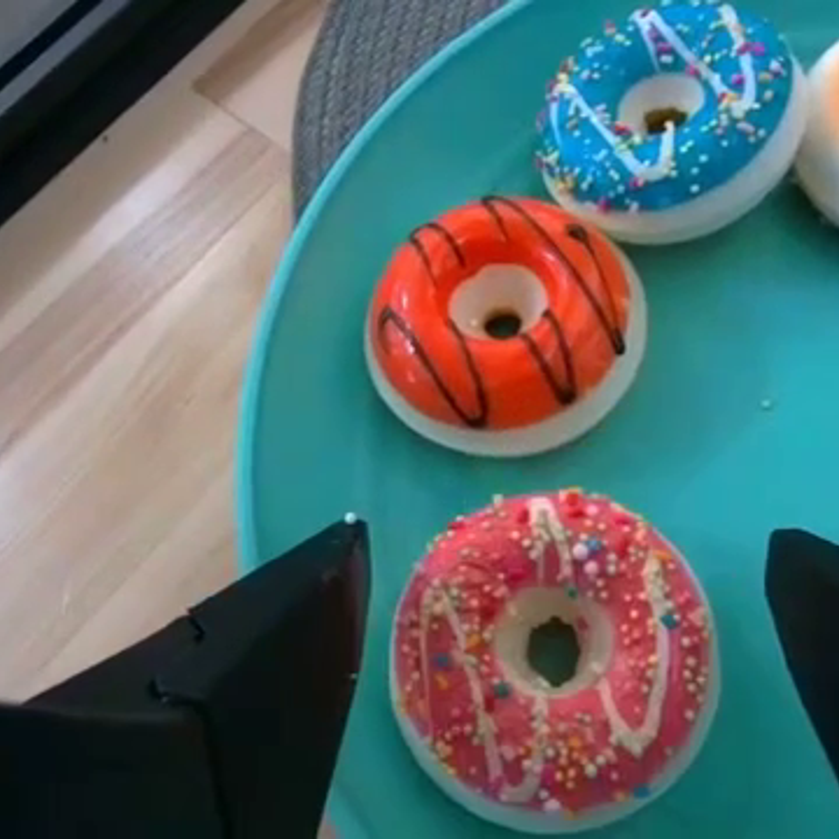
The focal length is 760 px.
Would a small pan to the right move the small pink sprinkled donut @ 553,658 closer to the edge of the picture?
no
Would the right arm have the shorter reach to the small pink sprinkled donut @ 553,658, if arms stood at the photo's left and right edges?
yes
